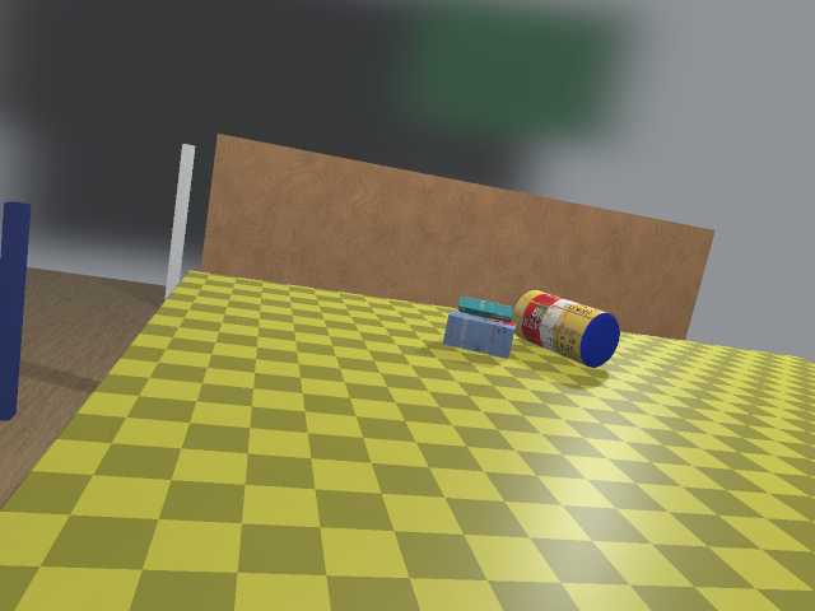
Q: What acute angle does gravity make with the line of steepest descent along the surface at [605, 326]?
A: 1°
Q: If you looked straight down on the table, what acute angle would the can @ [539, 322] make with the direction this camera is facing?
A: 36°
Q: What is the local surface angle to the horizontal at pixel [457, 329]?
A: 90°
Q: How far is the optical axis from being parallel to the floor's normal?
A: 80°
